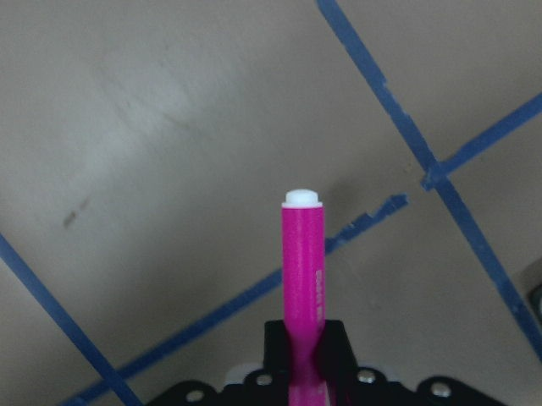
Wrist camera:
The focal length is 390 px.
The camera sees the spot at column 489, row 48 at a depth of 22.3 centimeters.
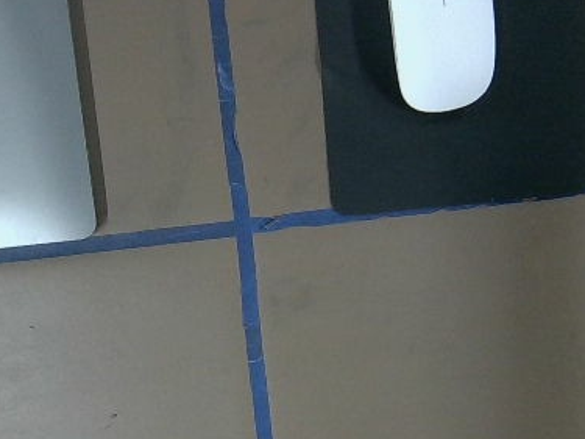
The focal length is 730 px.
The camera sees the spot at column 462, row 189 at a depth of 46.0 centimeters.
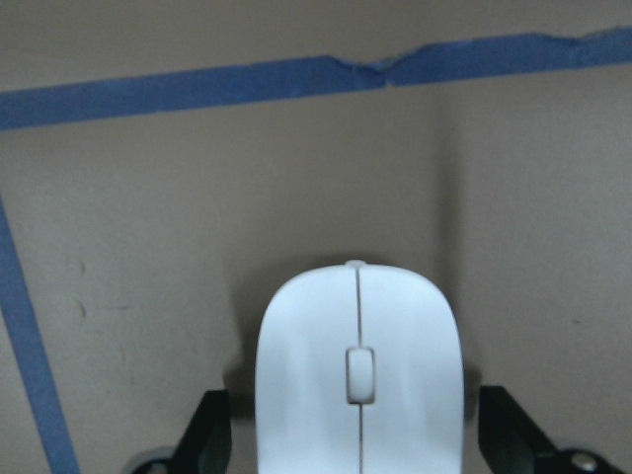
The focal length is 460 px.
The camera sees the spot at column 535, row 444 at a depth of 11.2 centimeters.
